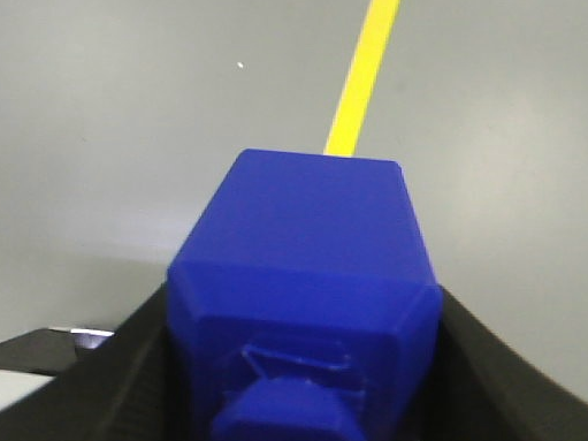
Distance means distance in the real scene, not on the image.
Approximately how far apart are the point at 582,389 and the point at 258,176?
1.153 meters

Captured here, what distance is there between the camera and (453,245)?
3.635 feet

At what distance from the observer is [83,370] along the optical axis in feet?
0.301

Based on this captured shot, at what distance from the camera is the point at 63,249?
46.56 inches

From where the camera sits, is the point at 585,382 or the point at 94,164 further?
the point at 585,382

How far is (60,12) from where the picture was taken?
119.8 centimetres

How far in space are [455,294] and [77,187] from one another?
712mm

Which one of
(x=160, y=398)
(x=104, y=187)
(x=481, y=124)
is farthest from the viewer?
(x=481, y=124)

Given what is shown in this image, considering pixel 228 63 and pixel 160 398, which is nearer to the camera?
pixel 160 398

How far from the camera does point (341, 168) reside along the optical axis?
160 mm

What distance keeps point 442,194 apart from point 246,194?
40.39 inches

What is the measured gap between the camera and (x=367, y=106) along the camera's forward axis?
116.8 centimetres

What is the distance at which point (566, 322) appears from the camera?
1.090 meters

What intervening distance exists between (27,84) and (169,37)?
311 millimetres

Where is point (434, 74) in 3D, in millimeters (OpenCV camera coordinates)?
(287, -299, 1145)

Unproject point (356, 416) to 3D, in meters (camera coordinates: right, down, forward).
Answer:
(0.010, 0.033, 0.099)

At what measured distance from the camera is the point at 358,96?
1.173m

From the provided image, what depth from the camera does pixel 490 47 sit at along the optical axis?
1.114 m

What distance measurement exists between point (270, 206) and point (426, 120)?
1.067 meters

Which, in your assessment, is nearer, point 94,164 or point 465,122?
point 94,164

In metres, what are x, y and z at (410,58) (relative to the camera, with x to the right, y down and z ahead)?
(0.239, -0.334, 1.151)

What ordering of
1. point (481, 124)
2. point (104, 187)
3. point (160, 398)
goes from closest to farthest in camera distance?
point (160, 398) → point (104, 187) → point (481, 124)

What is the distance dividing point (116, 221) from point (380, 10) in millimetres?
697
